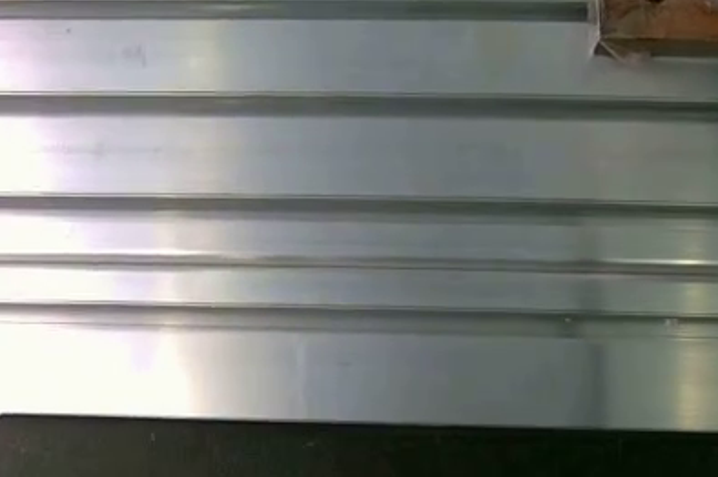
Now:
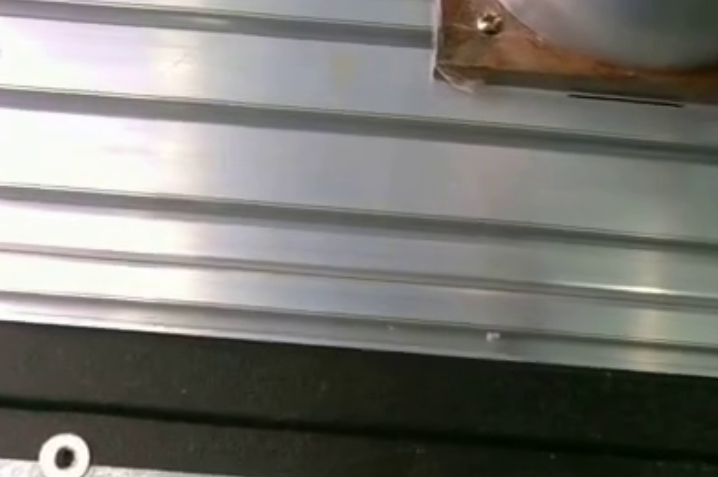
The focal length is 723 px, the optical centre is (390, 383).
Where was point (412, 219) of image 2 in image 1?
[583, 205]
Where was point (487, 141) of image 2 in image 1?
[653, 117]
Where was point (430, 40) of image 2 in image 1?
[587, 13]
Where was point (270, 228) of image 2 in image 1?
[437, 223]
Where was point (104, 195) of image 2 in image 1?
[263, 199]
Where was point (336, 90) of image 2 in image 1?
[491, 72]
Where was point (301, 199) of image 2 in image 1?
[466, 191]
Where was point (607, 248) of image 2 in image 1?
out of view
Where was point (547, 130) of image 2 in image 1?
[716, 101]
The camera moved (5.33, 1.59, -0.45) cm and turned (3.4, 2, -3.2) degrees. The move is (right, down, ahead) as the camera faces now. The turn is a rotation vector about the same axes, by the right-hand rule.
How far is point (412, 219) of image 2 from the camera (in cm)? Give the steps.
Match in image 1: (583, 205)
Lens distortion: small
With the camera's turn undone = (583, 205) rotated by (-3.4, -2, 3.2) degrees = (562, 261)
Shift in x = 562 - 412 = 150 px
Pixels from centre = 562 - 390 = 172 px
Depth = (focal length × move right - pixels from centre × move ahead) / shift = (723 × 5.33 - 172 × (-0.45)) / 150 = (3853.59 - (-77.4)) / 150 = 3930.99 / 150 = 26.2 cm
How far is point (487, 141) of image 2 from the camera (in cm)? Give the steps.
Match in image 1: (653, 117)
Lens distortion: small
With the camera's turn undone = (653, 117) rotated by (-3.4, -2, 3.2) degrees = (633, 181)
Shift in x = 633 - 487 = 146 px
Pixels from centre = 633 - 390 = 243 px
Depth = (focal length × move right - pixels from centre × move ahead) / shift = (723 × 5.33 - 243 × (-0.45)) / 146 = (3853.59 - (-109.35)) / 146 = 3962.94 / 146 = 27.1 cm
